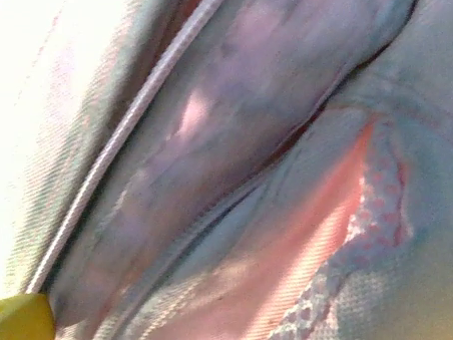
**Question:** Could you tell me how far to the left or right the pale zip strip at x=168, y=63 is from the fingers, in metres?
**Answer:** left by 0.016 metres

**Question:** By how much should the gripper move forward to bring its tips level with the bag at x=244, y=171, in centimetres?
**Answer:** 1.1 centimetres

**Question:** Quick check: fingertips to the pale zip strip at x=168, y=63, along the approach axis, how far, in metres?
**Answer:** 0.015 metres

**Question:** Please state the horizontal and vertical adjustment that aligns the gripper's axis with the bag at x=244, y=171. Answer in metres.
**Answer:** left by 0.001 metres, then up by 0.032 metres

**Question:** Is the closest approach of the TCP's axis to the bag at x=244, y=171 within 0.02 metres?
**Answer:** nope

